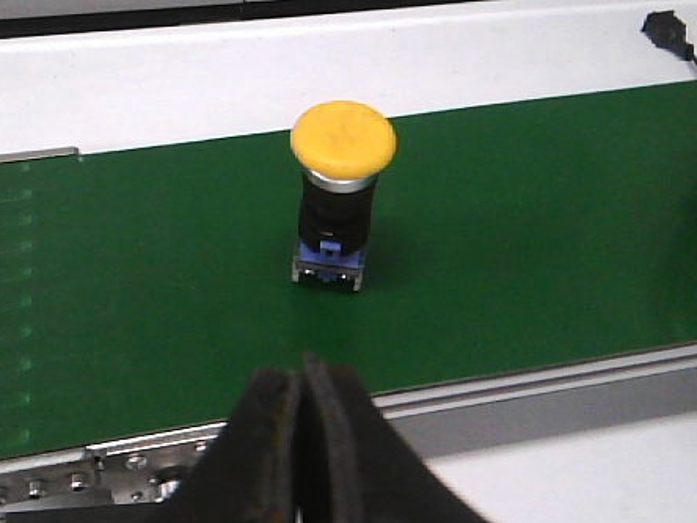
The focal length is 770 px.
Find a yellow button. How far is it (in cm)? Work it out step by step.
Position in the image: (343, 138)
Endpoints: (291, 140), (396, 140)
Apparent size = 396 - 291 = 105 px
Real size: about 3.6 cm
Distance from the camera = focal length * real size / apparent size = 770 * 3.6 / 105 = 26.4 cm
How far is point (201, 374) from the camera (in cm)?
29.8
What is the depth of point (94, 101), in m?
0.487
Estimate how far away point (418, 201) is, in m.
0.355
